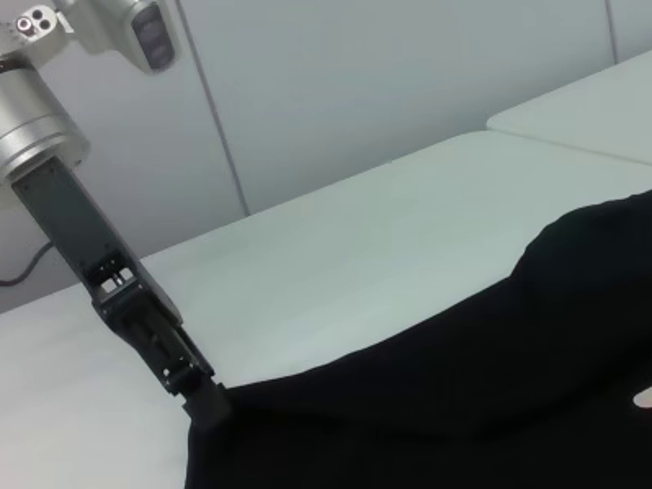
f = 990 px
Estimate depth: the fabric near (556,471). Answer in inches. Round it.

15 inches

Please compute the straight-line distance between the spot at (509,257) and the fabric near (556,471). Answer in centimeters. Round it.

23 centimeters

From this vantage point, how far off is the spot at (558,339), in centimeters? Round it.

48 centimeters

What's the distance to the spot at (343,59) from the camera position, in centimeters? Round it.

87 centimeters

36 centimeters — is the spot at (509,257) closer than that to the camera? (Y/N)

N

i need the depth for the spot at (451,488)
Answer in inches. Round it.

16 inches

